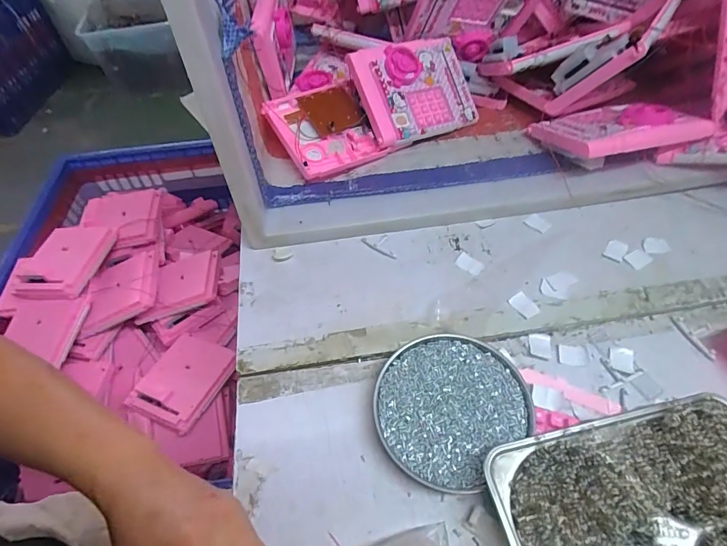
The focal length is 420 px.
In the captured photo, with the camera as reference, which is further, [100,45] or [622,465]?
[100,45]

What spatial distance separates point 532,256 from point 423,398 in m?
0.216

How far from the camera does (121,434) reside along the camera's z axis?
338 millimetres

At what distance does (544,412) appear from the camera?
0.383 m

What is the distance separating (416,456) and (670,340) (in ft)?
0.927

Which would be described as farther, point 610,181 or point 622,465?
point 610,181

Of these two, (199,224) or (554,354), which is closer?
(554,354)

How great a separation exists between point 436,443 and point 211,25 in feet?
1.351

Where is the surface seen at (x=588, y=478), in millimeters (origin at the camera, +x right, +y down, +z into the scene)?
(167, 153, 315)

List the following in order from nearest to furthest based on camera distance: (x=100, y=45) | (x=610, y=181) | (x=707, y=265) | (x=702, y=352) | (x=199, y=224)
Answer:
(x=702, y=352), (x=707, y=265), (x=610, y=181), (x=199, y=224), (x=100, y=45)

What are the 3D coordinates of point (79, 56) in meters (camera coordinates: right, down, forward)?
(-1.300, -0.992, 1.941)

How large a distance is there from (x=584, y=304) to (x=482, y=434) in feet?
0.615

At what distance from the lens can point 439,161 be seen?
22.39 inches

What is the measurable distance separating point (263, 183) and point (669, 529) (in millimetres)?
492

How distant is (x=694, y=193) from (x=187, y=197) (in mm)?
1123

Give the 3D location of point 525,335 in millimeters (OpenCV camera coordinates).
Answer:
(165, 63, 431)

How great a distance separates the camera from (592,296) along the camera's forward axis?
45.1cm

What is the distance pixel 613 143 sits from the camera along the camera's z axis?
0.475 m

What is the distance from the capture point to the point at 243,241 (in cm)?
50.5

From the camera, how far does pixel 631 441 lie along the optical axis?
1.071 ft

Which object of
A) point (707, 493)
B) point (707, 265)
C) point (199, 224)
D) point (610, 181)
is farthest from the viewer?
point (199, 224)

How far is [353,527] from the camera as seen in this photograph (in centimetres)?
34.2

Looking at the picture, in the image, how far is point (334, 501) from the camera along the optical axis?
0.356 metres
